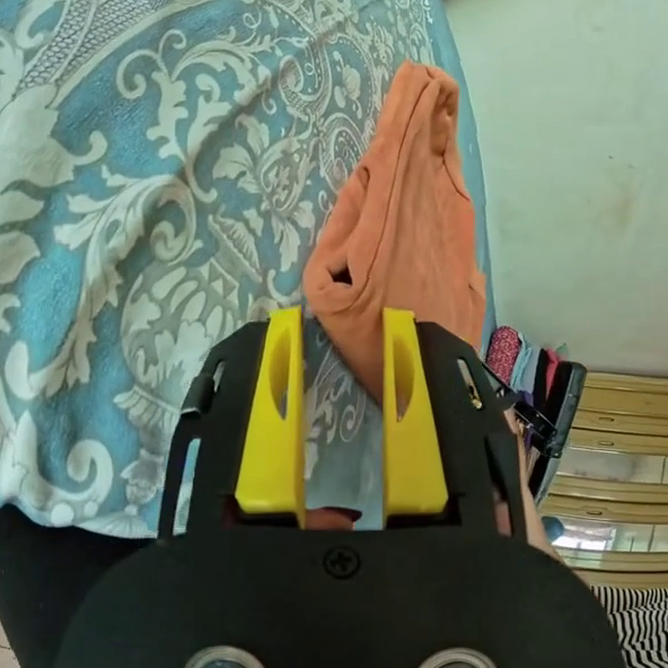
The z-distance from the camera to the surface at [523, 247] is 135.3 cm.
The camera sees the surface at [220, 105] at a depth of 16.1 cm.
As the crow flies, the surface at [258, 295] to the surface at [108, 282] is 10.5 cm.
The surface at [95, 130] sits 10.6 cm from the camera.
